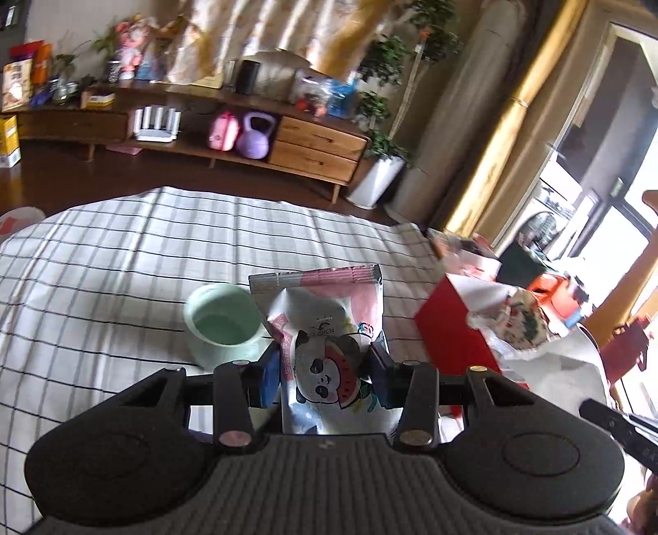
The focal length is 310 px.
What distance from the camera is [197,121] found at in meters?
1.608

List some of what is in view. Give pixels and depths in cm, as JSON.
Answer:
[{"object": "soft snack pouch", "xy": [325, 325], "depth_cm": 13.9}, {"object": "checked tablecloth", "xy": [123, 255], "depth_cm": 39.4}]

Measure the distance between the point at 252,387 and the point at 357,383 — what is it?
0.164 feet

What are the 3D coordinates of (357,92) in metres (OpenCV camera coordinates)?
(0.203, -1.143, 1.704)

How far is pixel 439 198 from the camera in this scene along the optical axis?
1860 millimetres

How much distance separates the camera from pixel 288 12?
47.01 inches

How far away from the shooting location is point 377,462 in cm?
5.2

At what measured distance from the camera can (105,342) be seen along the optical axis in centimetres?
29.0

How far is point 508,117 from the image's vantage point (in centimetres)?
135.4

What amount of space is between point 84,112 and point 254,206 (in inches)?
57.12

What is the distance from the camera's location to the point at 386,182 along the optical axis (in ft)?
6.177

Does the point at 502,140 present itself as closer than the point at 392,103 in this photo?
Yes

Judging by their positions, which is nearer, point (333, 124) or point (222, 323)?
point (222, 323)

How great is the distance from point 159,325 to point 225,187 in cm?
141.3

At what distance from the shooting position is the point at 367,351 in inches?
5.25

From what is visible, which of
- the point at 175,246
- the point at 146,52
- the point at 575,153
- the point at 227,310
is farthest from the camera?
the point at 575,153

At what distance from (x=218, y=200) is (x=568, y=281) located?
283.8cm

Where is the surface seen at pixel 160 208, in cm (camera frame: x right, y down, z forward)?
(-30.7, -12.2, 50.6)
